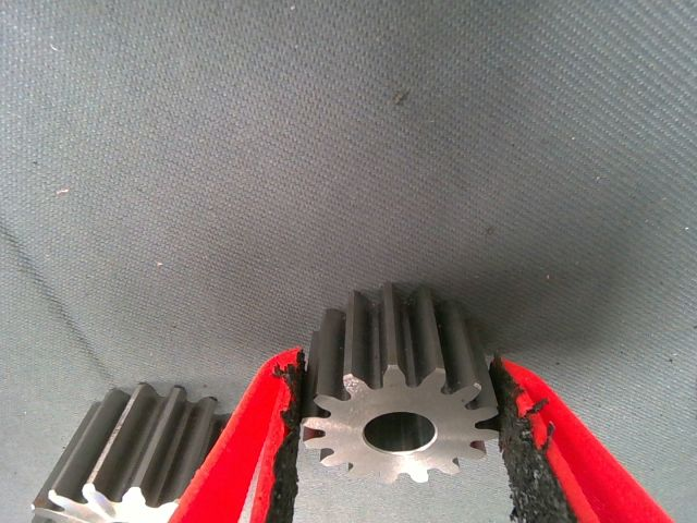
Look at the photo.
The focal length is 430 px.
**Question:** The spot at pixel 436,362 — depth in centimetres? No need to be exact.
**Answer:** 8 cm from the camera.

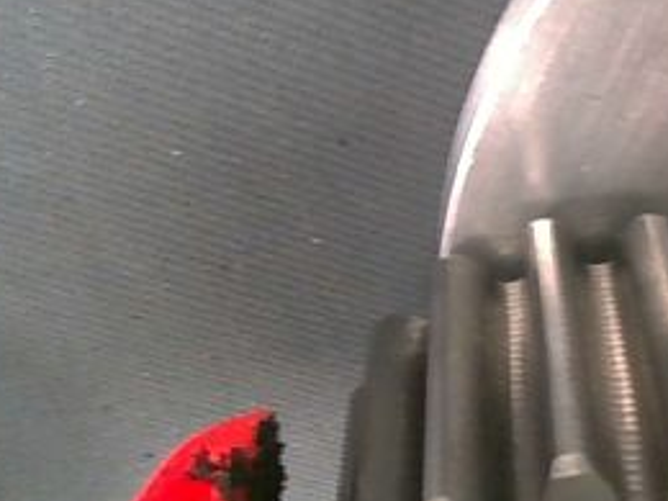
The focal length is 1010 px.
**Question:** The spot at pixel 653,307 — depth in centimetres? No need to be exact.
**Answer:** 8 cm from the camera.

